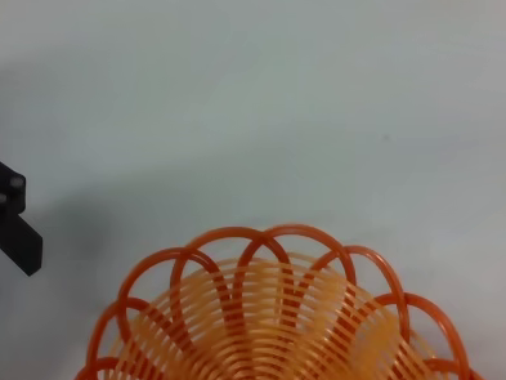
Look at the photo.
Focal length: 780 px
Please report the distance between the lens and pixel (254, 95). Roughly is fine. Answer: Roughly 40 cm
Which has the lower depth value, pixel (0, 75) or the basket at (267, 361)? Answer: The basket at (267, 361)
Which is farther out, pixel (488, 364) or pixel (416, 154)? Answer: Pixel (416, 154)
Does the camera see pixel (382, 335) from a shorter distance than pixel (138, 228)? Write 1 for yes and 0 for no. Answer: 1
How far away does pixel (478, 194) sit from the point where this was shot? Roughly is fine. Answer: Roughly 33 cm
